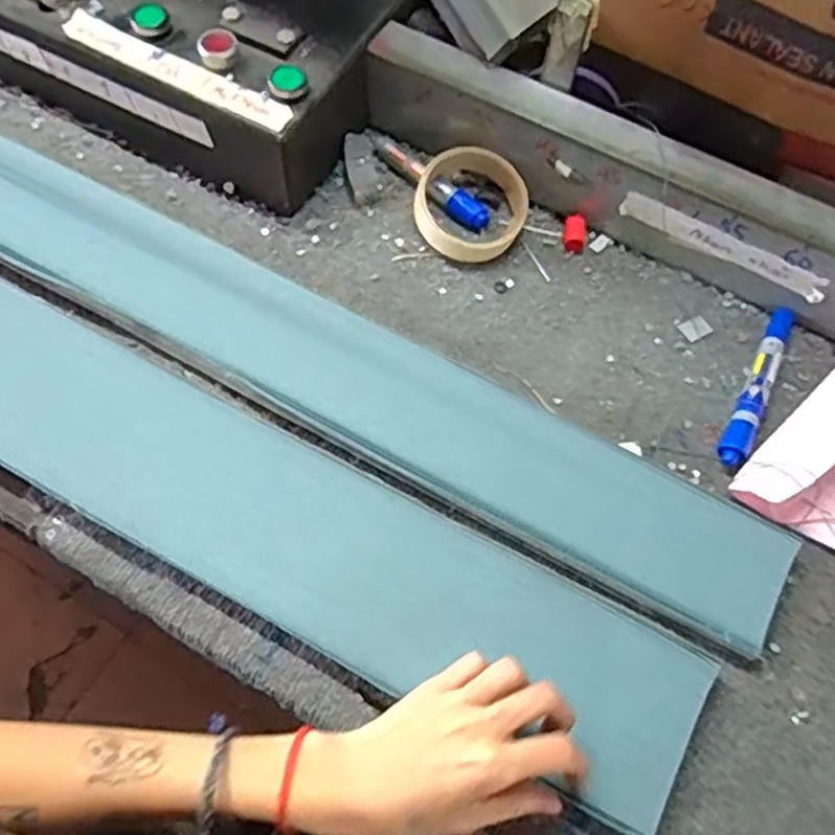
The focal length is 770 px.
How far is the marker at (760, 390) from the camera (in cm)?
54.9
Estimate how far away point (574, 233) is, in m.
0.599
